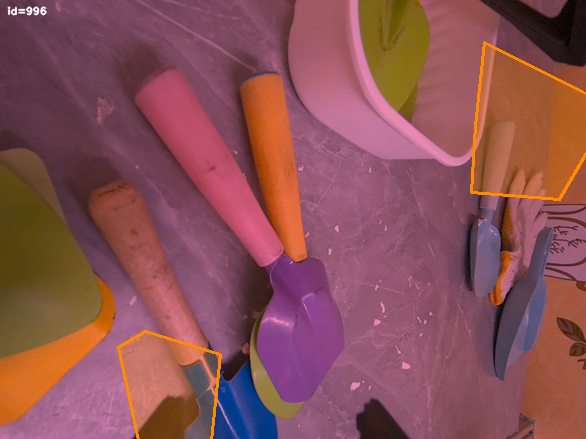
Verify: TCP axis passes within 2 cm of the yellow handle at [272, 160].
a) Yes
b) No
b

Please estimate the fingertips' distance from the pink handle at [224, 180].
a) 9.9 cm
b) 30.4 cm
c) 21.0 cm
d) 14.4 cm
a

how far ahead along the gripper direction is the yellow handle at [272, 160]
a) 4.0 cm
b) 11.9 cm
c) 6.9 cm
b

